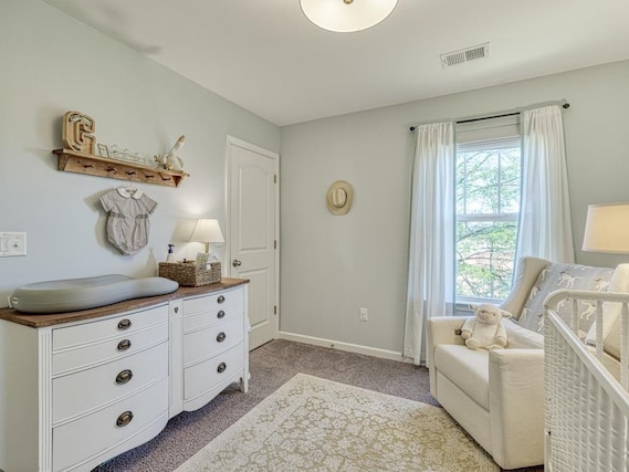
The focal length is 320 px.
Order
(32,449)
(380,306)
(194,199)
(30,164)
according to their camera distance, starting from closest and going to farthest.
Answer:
1. (32,449)
2. (30,164)
3. (194,199)
4. (380,306)

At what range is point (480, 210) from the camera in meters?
2.76

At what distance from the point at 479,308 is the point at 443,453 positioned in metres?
0.88

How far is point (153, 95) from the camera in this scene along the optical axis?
2.27m

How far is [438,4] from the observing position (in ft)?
5.63

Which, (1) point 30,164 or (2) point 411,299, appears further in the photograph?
(2) point 411,299

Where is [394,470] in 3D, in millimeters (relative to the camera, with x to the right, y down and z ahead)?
(396, 1164, 1597)

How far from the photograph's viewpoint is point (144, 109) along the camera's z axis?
2.21 meters

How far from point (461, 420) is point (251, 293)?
2.09 m

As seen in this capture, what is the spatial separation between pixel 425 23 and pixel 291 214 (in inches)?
85.3

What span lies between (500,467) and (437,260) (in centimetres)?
150

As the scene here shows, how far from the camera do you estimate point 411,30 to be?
6.34 feet

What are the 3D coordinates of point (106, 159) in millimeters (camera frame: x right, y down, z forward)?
(-1201, -441, 1863)

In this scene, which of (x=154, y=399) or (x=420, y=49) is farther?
(x=420, y=49)

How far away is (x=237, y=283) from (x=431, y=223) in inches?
67.1

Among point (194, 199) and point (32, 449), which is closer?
point (32, 449)

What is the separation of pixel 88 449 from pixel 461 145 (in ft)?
10.3

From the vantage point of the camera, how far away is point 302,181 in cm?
350

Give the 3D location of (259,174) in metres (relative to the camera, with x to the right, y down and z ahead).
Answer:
(-0.57, -0.64, 3.31)

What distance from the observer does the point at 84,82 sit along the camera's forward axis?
6.14 feet

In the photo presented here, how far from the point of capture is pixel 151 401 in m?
1.71

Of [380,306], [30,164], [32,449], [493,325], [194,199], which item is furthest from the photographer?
[380,306]

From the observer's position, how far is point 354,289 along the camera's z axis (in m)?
3.25
